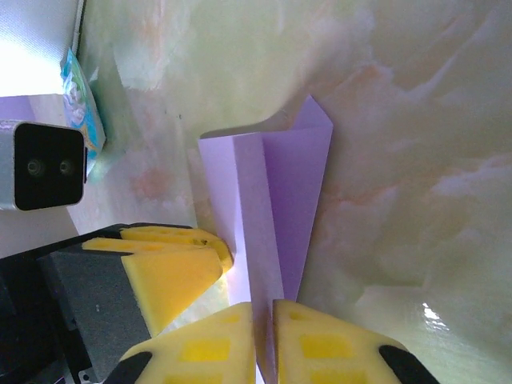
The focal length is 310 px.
Is the gap between the fingertips and the teal packet located at (81, 110) smaller than 0.6 m?
yes
Is the gap between the fingertips and the paper located at (264, 176) smaller than 0.023 m?
no
